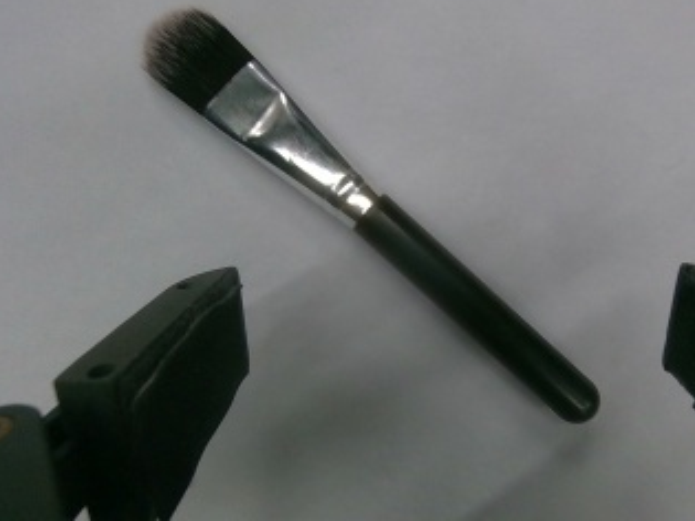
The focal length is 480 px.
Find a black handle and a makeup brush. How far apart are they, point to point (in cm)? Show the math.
Black handle: pixel (413, 250), depth ≈ 11.3 cm
Makeup brush: pixel (201, 62), depth ≈ 11.4 cm
Offset across the image ≈ 6.8 cm
Depth offset = 11.4 − 11.3 = 0.1 cm
Distance = √(offset across the image² + depth offset²) = √(6.8² + 0.1²) = 6.8 cm
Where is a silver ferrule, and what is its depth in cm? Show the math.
Position in the image: (250, 109)
Opposite edges: (228, 85), (361, 218)
Apparent size = √((361 − 228)² + (218 − 85)²) = 188 px
Physical size ≈ 4.5 cm
Distance from the camera = focal length × physical size ÷ apparent size = 480 × 4.5 ÷ 188 = 11.5 cm
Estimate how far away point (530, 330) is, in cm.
11.6
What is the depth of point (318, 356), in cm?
12.0
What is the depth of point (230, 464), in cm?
11.7
